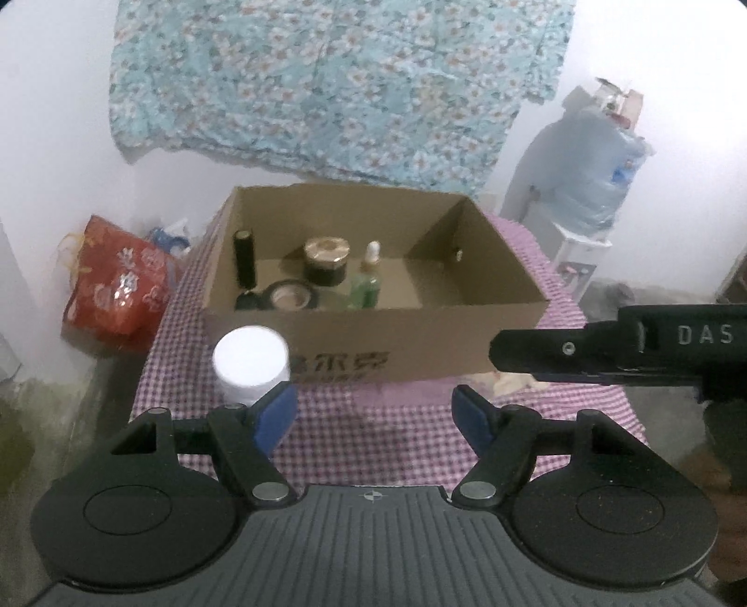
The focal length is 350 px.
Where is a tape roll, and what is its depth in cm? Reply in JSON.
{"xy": [289, 296], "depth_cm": 38.4}
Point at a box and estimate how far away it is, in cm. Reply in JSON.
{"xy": [439, 313], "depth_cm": 26.8}
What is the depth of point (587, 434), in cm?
7.6
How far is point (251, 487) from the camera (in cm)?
6.1
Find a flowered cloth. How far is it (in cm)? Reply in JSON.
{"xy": [411, 93], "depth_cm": 81.8}
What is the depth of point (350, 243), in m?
0.44
